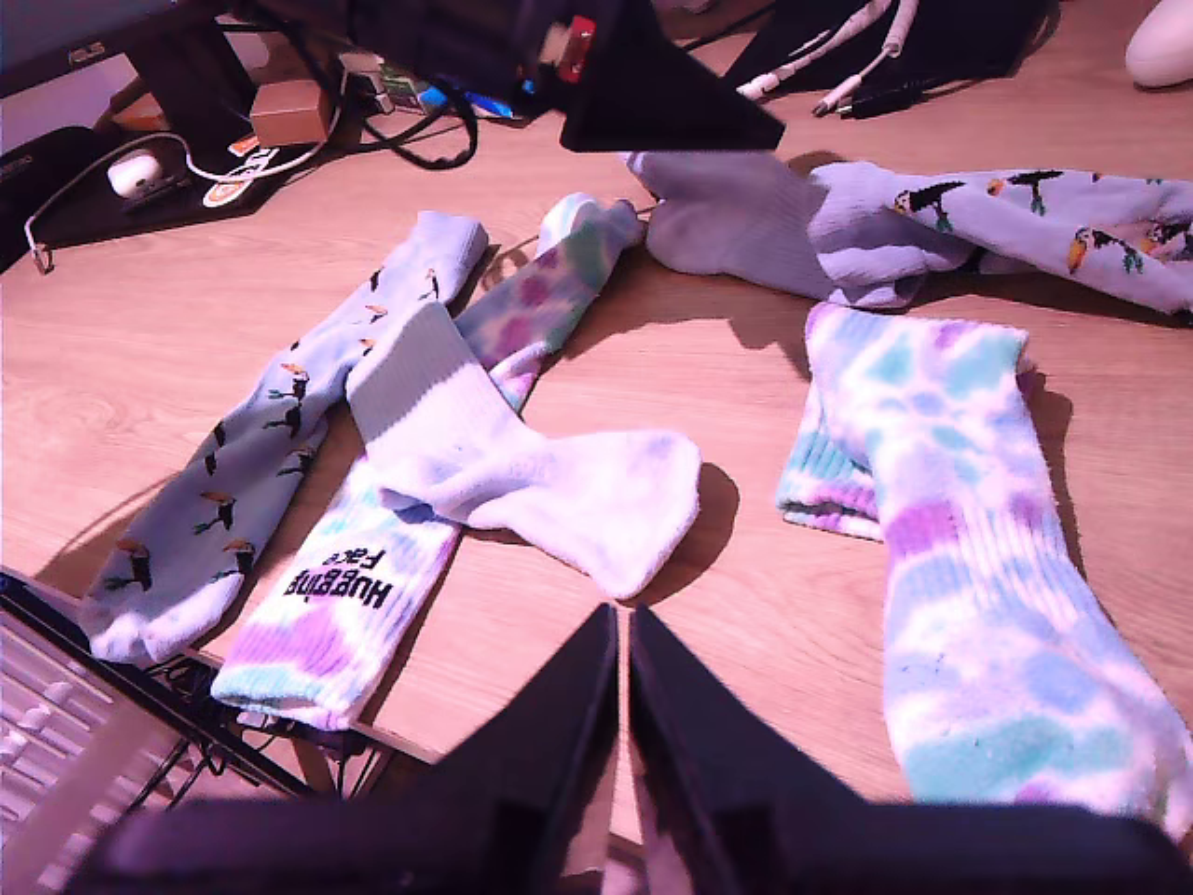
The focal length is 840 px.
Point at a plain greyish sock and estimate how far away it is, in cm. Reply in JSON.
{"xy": [737, 213], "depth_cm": 42.4}
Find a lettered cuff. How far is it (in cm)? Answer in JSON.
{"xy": [345, 597], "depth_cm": 33.0}
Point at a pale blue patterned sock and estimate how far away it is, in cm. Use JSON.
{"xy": [263, 468], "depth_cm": 41.1}
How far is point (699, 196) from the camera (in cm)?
44.3
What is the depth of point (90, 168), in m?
0.864
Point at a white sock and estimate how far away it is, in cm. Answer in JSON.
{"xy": [524, 468], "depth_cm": 32.9}
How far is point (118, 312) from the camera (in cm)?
63.5
